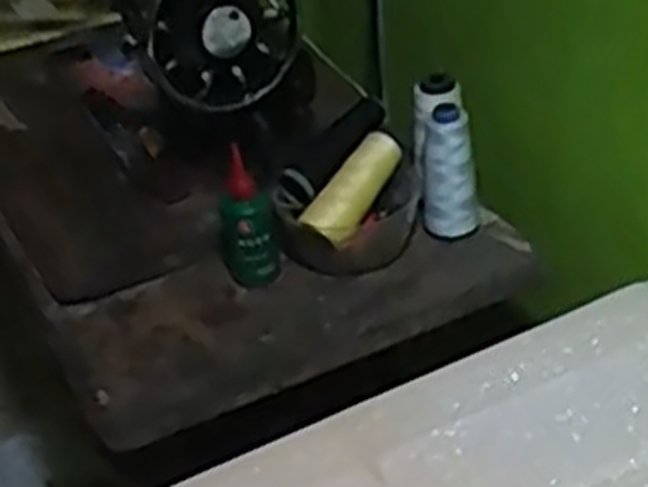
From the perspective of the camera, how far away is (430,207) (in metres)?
0.925

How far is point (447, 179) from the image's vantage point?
91.5 cm

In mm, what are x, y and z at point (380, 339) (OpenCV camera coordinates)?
(45, 76, 876)

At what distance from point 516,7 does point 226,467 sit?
1.515 ft

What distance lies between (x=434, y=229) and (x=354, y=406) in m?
0.219

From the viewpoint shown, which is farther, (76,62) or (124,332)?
(76,62)

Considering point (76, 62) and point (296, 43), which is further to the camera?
point (76, 62)

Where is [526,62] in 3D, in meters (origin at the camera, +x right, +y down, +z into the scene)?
(0.173, -0.153, 0.966)

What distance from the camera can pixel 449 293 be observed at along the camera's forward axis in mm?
909

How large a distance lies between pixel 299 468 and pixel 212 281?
23.4 centimetres

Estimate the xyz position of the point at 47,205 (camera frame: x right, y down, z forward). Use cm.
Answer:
(-23.9, -3.1, 99.2)

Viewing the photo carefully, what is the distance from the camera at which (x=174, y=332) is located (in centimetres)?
90.0

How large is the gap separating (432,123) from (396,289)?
136 mm

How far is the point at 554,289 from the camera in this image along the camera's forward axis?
0.907 metres

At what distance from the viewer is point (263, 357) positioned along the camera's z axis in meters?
0.872

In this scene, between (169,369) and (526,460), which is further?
(169,369)

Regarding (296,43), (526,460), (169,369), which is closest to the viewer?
(526,460)

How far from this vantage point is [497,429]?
743 millimetres

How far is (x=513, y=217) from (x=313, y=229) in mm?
181

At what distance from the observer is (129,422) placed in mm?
831

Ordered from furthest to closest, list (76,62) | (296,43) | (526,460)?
(76,62) > (296,43) > (526,460)

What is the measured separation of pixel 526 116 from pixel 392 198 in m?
0.141

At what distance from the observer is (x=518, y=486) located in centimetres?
70.5
